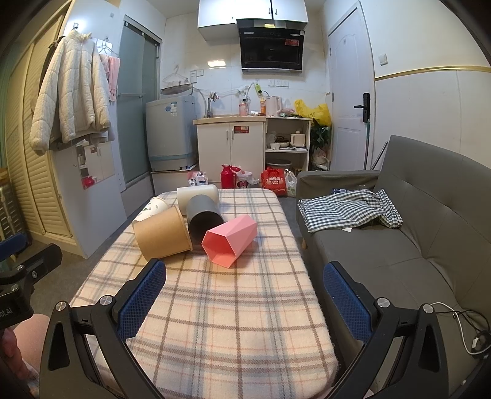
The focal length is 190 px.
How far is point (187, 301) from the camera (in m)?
0.236
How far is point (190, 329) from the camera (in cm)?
19.4
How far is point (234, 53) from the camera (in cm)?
177.6
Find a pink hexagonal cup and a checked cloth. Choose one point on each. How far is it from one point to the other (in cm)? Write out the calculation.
Pink hexagonal cup: pixel (224, 243), depth ≈ 30.5 cm
Checked cloth: pixel (346, 209), depth ≈ 82.6 cm
Gap in the image plane ≈ 52.7 cm
Depth gap = 82.6 - 30.5 = 52.1 cm
Total distance = √(gap in the image plane² + depth gap²) = √(52.7² + 52.1²) = 74.1 cm
